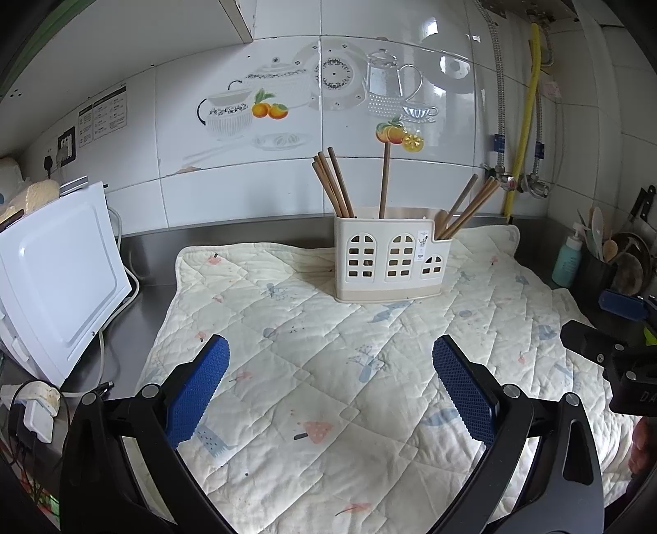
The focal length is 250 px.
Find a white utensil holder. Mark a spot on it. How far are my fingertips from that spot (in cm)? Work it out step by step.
Where the fingertips would meet: at (330, 331), depth ≈ 13.1 cm
White utensil holder: at (386, 260), depth ≈ 37.9 cm
Forward = object depth - fingertip depth = 37.9 - 13.1 = 24.8 cm
Right of the fingertips ≈ 8.4 cm
Down from the fingertips ≈ -4.2 cm
Distance = sqrt(forward^2 + right^2 + down^2) = sqrt(24.8^2 + 8.4^2 + (-4.2)^2) = 26.5 cm
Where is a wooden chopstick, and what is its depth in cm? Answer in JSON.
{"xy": [331, 153], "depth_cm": 30.8}
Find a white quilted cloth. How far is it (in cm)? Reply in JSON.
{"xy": [331, 425], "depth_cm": 21.7}
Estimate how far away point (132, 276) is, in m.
0.443
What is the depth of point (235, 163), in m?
0.414
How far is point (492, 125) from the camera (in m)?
0.420
